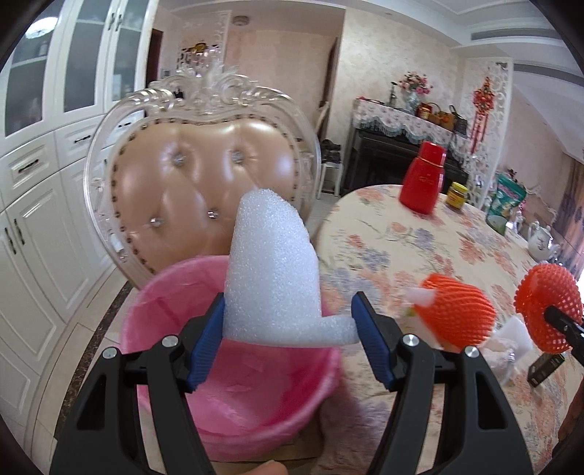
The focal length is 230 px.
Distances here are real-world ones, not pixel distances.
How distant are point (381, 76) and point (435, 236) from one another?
2519mm

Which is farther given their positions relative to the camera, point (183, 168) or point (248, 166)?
point (248, 166)

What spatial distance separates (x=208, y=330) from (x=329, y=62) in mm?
4143

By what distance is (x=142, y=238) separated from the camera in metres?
0.389

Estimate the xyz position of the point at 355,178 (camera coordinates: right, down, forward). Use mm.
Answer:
(712, -687, 2350)

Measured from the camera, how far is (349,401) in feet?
0.653

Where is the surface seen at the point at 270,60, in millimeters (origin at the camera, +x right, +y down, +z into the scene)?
(-339, -3033, 2906)

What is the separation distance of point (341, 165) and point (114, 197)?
237.3cm

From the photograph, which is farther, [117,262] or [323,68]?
[323,68]

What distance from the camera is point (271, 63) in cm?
293.6

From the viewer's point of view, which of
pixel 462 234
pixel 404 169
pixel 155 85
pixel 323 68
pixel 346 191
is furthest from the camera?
pixel 323 68

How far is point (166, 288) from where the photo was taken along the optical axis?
0.833 feet

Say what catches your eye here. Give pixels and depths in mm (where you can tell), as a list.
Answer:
- tufted chair (190, 183): 392 mm
- white foam sheet (272, 278): 110 mm
- small dark box (548, 364)

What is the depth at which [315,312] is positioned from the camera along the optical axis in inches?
4.34

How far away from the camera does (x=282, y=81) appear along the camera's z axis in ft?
10.251

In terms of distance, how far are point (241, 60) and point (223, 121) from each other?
3843 millimetres

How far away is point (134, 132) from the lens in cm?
31.9

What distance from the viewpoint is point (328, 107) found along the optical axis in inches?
92.77
